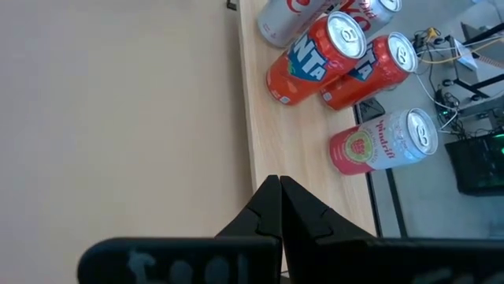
The pink can @ <382, 142>: how wide?
(A) 4.5 inches
(B) 1.3 inches
(C) 2.4 inches
C
Find the depth of the shelf @ <291, 150>.
(A) 13.8 inches
(B) 36.8 inches
(C) 22.5 inches
(D) 8.5 inches
A
What's the distance to the pink can @ <382, 142> from the camera position?
(A) 11.6 inches
(B) 5.5 inches
(C) 24.4 inches
(D) 51.5 inches
A
